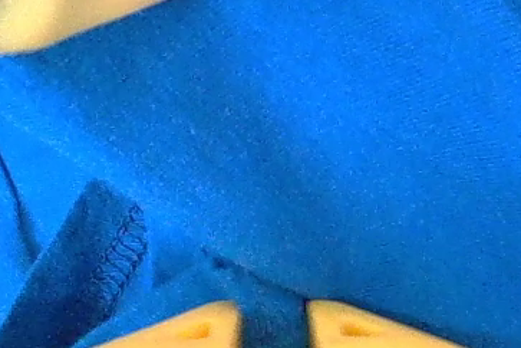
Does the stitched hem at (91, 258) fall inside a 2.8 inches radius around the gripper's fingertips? Yes.
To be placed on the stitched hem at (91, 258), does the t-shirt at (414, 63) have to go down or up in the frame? Down.
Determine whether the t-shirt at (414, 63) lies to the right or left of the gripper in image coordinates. Right.
